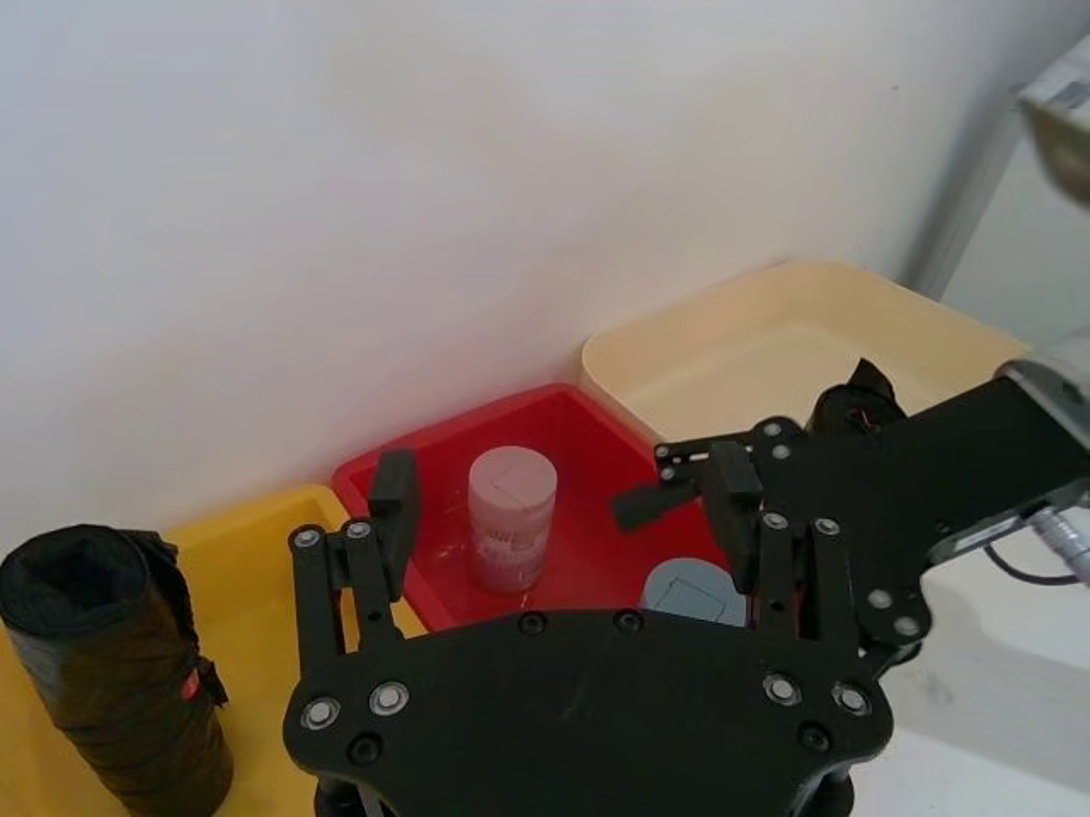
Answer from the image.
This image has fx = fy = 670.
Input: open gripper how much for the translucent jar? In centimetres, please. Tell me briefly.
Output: Maybe 4.7cm.
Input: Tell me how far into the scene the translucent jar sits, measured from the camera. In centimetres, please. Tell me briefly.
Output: Maybe 36.7cm.
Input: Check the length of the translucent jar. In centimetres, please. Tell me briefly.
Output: Around 9.0cm long.
